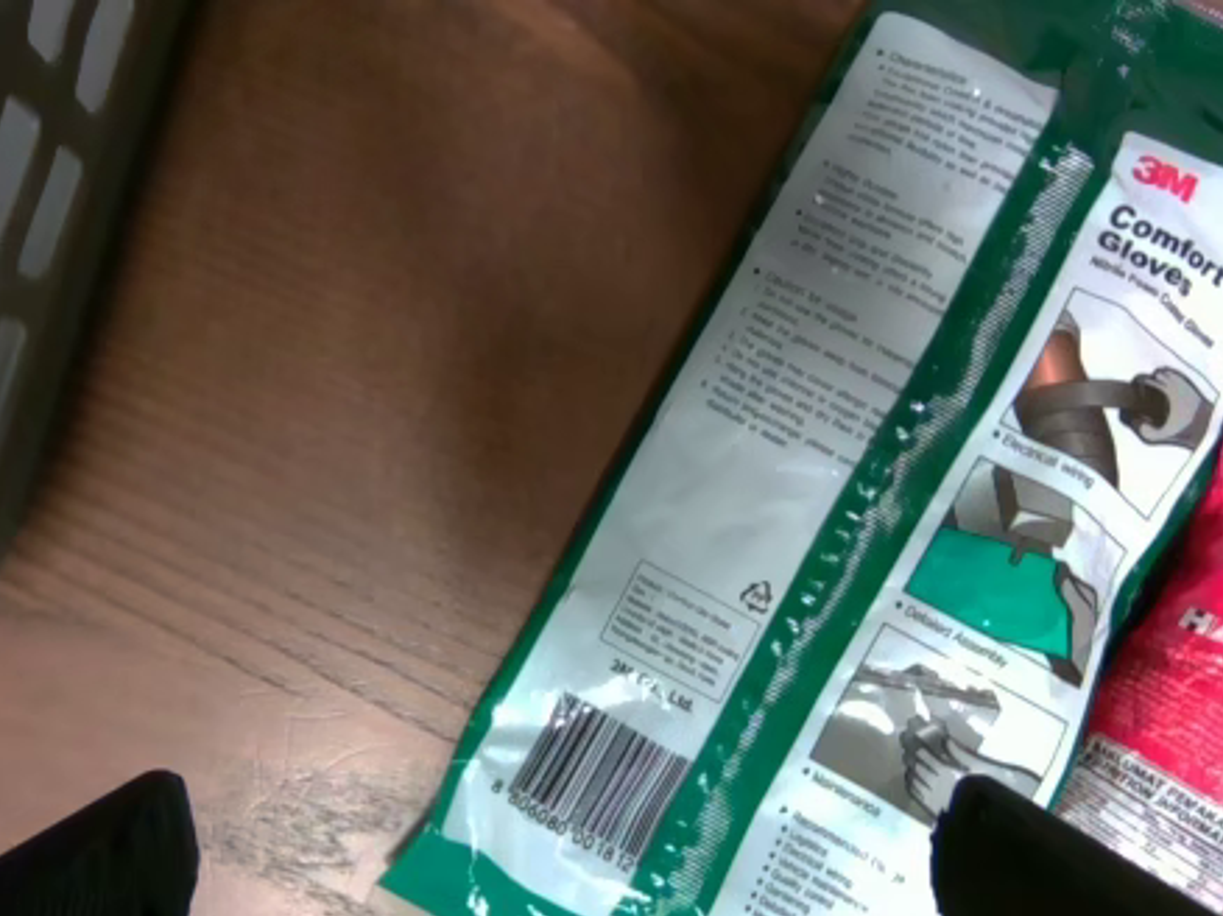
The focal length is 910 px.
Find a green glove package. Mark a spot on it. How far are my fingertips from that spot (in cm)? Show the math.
Where the fingertips would meet: at (542, 833), depth ~ 9.5 cm
Green glove package: at (1065, 210), depth ~ 22.1 cm
Forward = object depth - fingertip depth = 22.1 - 9.5 = 12.6 cm
Right of the fingertips ~ 12.7 cm
Down from the fingertips ~ -10.8 cm
Total distance = sqrt(forward**2 + right**2 + down**2) = sqrt(12.6**2 + 12.7**2 + (-10.8)**2) = 20.9 cm
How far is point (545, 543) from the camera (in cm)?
23.4
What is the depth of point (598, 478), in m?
0.234
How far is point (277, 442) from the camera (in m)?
0.232
